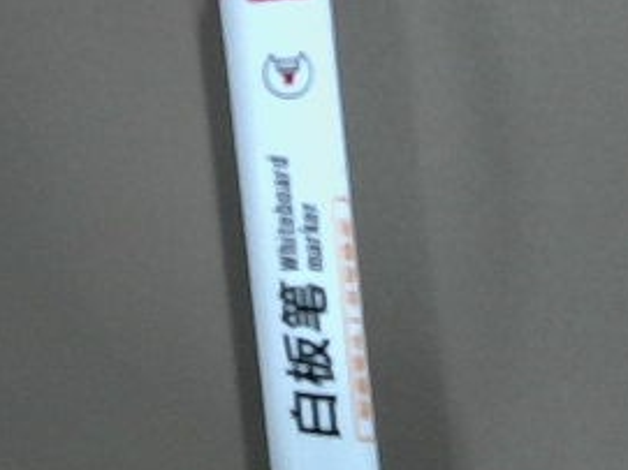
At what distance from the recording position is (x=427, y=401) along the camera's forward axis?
0.16m

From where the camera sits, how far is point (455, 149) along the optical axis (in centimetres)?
15.9

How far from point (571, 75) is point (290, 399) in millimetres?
63

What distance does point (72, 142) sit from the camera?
0.511 feet

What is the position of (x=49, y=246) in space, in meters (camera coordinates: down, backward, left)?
(0.002, -0.156, 0.039)

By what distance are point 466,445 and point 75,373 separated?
5.8cm

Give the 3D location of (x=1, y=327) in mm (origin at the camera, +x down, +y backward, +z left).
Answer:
(14, -156, 46)

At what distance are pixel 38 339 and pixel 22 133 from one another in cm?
3.0

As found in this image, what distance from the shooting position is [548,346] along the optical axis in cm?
16.1

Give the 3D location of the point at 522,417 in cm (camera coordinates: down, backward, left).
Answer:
(2.7, -16.1, -3.0)

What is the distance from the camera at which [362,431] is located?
0.14 metres

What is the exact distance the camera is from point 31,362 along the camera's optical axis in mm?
156

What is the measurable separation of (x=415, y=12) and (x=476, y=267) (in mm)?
39

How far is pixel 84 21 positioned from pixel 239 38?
0.090 ft

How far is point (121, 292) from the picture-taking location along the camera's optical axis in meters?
0.16

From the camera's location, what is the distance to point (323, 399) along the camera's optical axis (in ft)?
0.47

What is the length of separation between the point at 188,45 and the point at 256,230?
32 mm

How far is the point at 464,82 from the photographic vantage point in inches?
6.27
